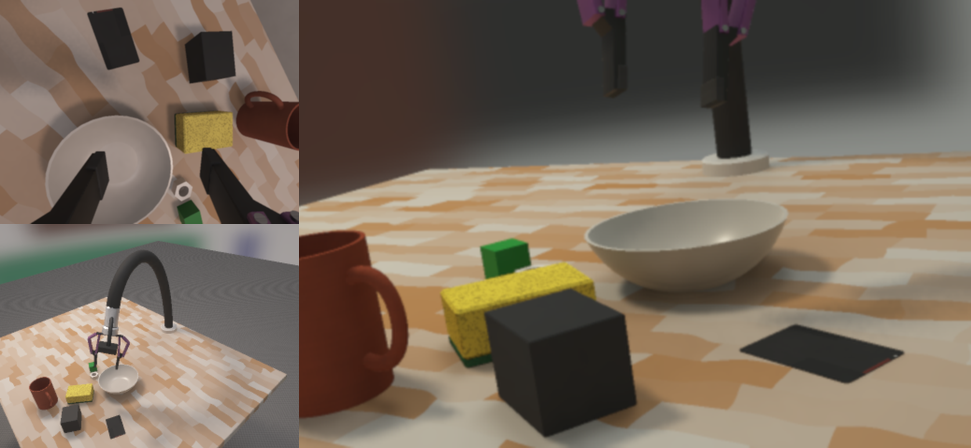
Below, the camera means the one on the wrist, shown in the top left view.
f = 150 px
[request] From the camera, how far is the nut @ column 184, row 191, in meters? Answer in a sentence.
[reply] The camera sees the nut @ column 184, row 191 at a depth of 0.281 meters.
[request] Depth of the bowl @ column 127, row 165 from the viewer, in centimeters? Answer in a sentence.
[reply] Measured from the camera, the bowl @ column 127, row 165 is 25.7 centimeters away.
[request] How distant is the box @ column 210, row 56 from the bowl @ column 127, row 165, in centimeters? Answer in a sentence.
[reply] In the real scene, the bowl @ column 127, row 165 and the box @ column 210, row 56 are separated by 22.0 centimeters, point to point.
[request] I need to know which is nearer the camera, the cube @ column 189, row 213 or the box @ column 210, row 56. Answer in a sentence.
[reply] Weighing the cube @ column 189, row 213 against the box @ column 210, row 56 for camera distance, the nearer is the box.
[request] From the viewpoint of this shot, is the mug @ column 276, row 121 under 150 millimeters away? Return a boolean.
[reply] false
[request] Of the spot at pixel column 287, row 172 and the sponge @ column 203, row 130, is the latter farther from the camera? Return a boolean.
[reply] false
